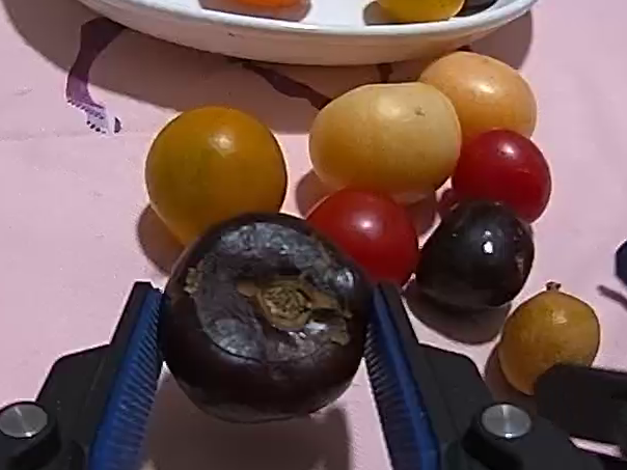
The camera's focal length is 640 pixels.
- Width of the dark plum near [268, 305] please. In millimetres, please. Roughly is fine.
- Roughly 36 mm.
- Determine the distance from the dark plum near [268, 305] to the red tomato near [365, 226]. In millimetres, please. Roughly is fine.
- Best guess: 51 mm.
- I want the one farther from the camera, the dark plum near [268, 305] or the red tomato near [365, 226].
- The red tomato is farther.
